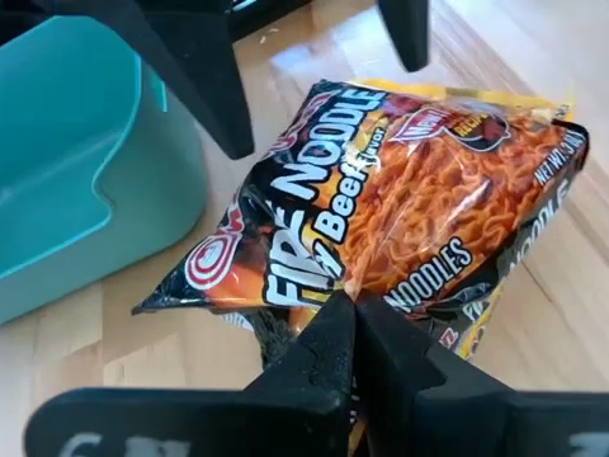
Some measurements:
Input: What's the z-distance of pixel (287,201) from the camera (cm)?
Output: 12.6
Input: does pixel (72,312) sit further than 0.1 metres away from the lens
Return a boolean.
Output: True
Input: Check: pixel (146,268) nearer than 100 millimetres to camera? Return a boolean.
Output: False
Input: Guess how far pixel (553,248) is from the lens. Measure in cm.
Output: 16.7
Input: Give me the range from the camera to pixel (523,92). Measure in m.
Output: 0.208
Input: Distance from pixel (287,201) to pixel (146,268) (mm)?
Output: 144
